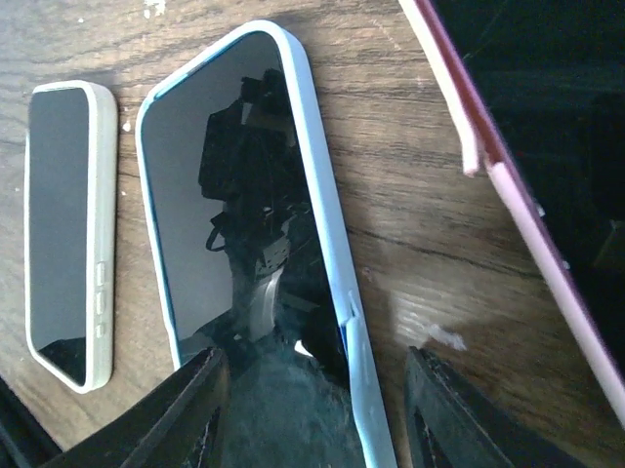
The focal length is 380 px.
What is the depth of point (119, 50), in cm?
17.2
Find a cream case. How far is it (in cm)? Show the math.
Position in the image: (61, 224)
Endpoints: (66, 384), (72, 81)
Size in the image = sqrt((72 - 66)^2 + (384 - 81)^2) = 303 px
Physical size: about 15.2 cm
Distance = focal length * physical size / size in the image = 380 * 15.2 / 303 = 19.1 cm
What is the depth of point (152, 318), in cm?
16.7
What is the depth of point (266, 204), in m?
0.111
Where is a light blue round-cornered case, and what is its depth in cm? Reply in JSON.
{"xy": [234, 195], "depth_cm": 11.8}
